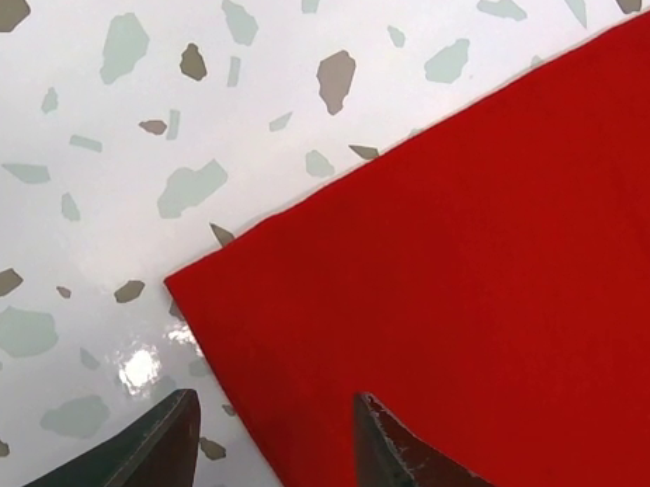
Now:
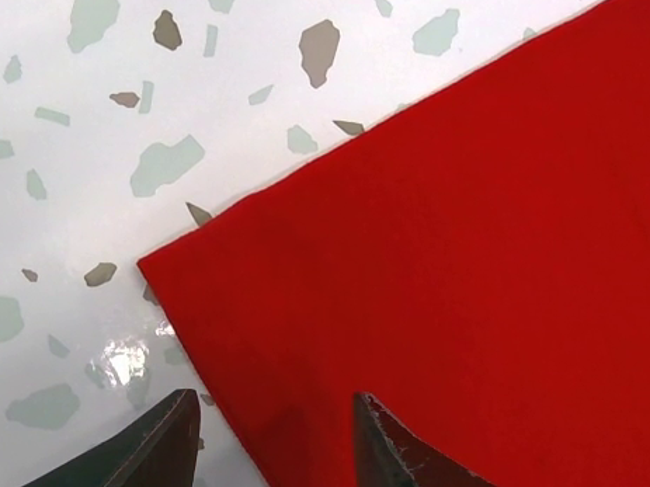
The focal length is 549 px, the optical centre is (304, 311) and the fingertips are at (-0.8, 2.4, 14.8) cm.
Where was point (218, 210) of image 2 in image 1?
[241, 231]
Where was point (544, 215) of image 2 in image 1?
[550, 233]
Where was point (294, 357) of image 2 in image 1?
[310, 369]
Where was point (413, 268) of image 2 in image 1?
[424, 283]
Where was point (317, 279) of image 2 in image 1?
[334, 296]
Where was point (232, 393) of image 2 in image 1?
[251, 403]
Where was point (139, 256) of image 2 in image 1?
[166, 274]
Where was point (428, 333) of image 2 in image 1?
[437, 343]
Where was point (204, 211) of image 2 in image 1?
[227, 231]
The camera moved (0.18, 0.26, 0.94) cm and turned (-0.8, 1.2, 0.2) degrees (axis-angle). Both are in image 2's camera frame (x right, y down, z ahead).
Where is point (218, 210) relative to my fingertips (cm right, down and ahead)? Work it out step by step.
Same point in image 1: (241, 231)
Lens distortion: small
With the camera's turn undone = (241, 231) rotated by (0.8, -1.2, -0.2) degrees = (229, 223)
Disparity in y = 223 - 210 = 13 px
Pixels from centre = 223 - 311 = -88 px
Depth = (focal length · move down - pixels from centre · move ahead) / disparity = (549 · 0.26 - (-88) · 0.94) / 13 = (142.74 - (-82.72)) / 13 = 225.46 / 13 = 17.3 cm
Right of the camera = (x - centre x) · depth / focal length = (218 - 304) · 17.3 / 549 = -2.7 cm
Down from the camera = (y - centre y) · depth / focal length = (210 - 311) · 17.3 / 549 = -3.2 cm
Offset = (right, down, depth) - fingertips = (-2.7, -3.2, 17.3) - (-0.8, 2.4, 14.8) = (-1.9, -5.6, 2.5) cm
Between the fingers? no
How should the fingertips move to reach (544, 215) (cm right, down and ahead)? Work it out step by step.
Same point in image 1: (550, 233)
Lens distortion: small, but the shift is too small to rely on once the turn is undone
Depth ≈ 18.8 cm
Right of the camera = (x - centre x) · depth / focal length = (544 - 304) · 18.8 / 549 = 8.2 cm
Down from the camera = (y - centre y) · depth / focal length = (215 - 311) · 18.8 / 549 = -3.3 cm
Offset = (right, down, depth) - fingertips = (8.2, -3.3, 18.8) - (-0.8, 2.4, 14.8) = (9.0, -5.7, 4.0) cm
Between the fingers? no
